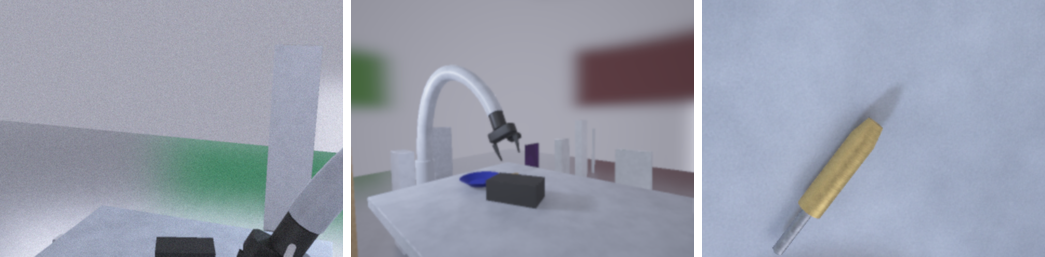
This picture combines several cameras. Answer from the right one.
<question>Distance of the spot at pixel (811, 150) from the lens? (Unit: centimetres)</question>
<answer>Approx. 16 cm.</answer>
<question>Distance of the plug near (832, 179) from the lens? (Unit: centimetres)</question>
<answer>Approx. 16 cm.</answer>
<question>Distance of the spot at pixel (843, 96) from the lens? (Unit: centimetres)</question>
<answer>Approx. 16 cm.</answer>
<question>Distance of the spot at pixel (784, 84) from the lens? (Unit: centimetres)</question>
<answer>Approx. 15 cm.</answer>
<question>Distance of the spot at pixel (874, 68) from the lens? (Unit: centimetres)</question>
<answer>Approx. 16 cm.</answer>
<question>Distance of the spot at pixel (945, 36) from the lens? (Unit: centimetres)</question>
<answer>Approx. 16 cm.</answer>
